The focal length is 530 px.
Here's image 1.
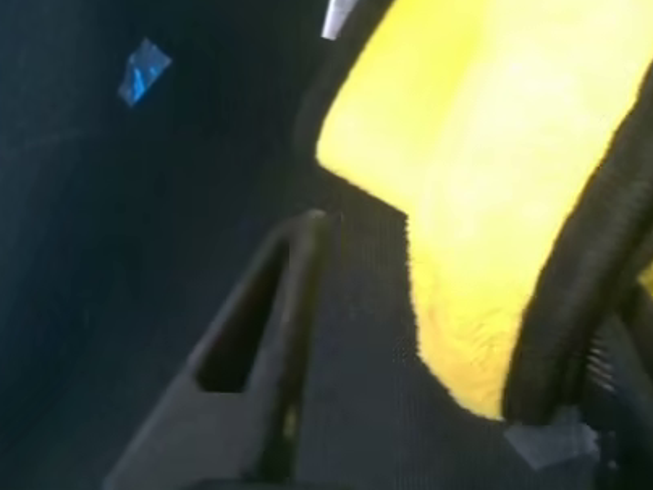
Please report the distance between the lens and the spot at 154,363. around 0.216 m
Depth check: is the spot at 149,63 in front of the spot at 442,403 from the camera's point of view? no
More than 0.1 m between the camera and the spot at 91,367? yes
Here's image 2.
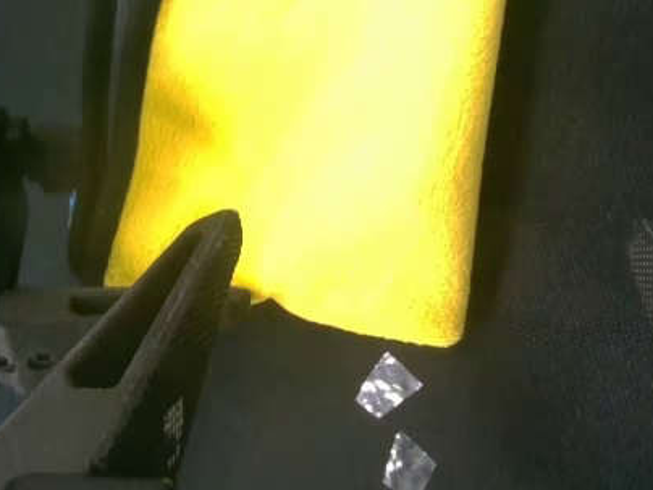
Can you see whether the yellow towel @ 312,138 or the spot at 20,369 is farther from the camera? the yellow towel @ 312,138
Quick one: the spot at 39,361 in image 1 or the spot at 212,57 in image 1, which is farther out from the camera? the spot at 39,361 in image 1
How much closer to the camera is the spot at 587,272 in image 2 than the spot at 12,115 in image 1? 0.071 m
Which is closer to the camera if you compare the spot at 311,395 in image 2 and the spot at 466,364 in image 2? the spot at 466,364 in image 2
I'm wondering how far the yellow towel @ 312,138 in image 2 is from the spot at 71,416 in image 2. around 0.167 m
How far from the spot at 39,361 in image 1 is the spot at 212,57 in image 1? around 0.152 m
